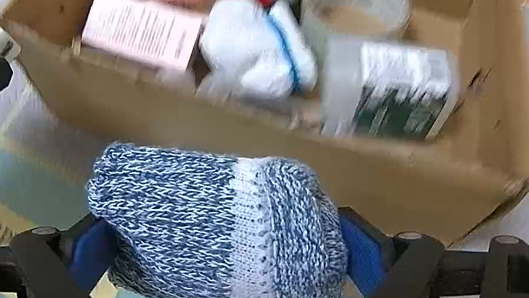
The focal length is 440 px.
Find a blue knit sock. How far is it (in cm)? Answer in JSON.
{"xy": [215, 231], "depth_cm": 10.8}
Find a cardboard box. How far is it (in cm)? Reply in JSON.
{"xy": [363, 171], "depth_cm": 19.0}
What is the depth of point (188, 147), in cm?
24.4
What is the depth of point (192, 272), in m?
0.11
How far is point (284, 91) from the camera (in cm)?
28.8
